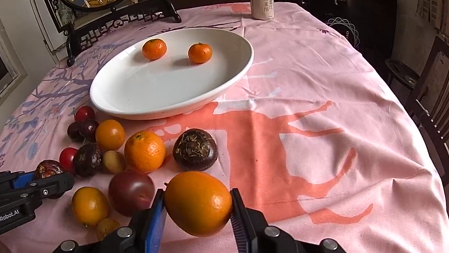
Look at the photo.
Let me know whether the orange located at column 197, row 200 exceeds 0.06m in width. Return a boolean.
False
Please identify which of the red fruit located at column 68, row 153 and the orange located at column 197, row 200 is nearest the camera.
orange
